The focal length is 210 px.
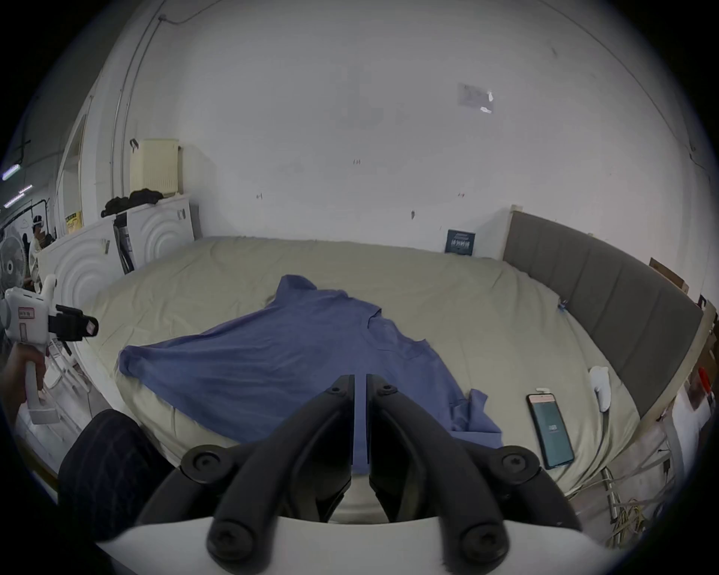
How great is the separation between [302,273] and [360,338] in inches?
15.72

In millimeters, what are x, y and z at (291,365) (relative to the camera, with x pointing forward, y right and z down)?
(366, -128, 144)

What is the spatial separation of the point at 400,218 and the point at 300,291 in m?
0.822

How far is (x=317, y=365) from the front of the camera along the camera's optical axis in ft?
1.226

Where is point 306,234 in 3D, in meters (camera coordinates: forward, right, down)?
(1.299, -0.339, -0.342)

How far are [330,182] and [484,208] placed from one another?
93.0 centimetres

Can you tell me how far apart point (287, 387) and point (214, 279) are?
576 millimetres

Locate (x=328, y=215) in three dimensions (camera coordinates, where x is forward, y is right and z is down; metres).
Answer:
(1.229, -0.185, -0.435)

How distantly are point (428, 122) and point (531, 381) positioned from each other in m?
1.261

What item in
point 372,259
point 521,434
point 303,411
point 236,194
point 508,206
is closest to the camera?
point 303,411

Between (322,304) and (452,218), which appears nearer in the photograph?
(322,304)

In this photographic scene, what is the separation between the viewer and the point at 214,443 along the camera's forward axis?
21.1 cm

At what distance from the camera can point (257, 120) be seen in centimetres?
99.4

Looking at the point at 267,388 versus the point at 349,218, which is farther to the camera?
the point at 349,218

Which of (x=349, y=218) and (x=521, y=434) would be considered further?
(x=349, y=218)

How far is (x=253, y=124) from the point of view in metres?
1.009

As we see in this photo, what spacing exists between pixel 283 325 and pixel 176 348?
26.4cm

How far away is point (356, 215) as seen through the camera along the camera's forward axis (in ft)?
3.960

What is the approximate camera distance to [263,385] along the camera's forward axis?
31.6cm

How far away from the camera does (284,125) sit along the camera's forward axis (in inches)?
39.52

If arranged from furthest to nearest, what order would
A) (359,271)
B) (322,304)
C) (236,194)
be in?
(236,194) > (359,271) > (322,304)

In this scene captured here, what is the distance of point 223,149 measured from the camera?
1095mm

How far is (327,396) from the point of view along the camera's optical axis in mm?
84
